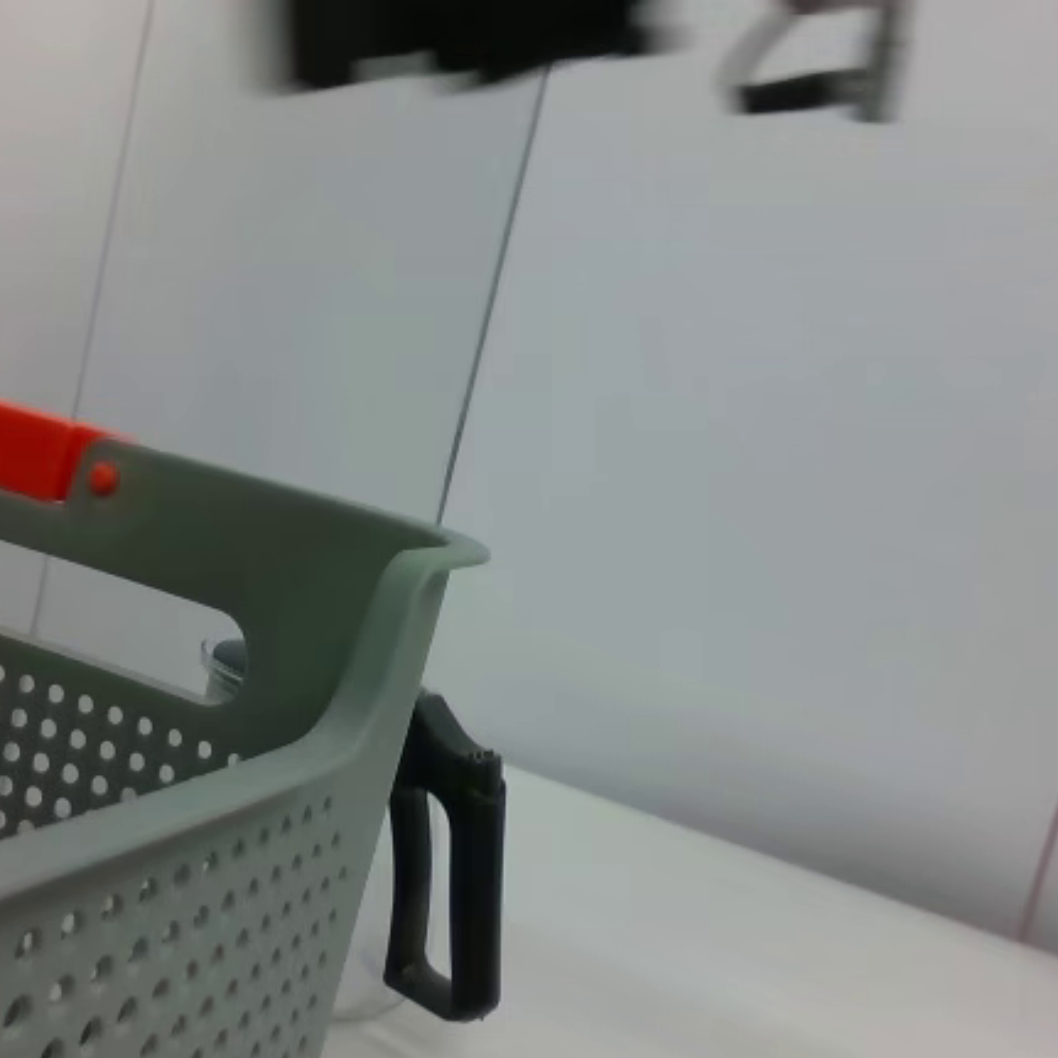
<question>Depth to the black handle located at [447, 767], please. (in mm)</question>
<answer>501 millimeters.</answer>
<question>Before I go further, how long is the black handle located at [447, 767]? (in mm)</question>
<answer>105 millimeters.</answer>
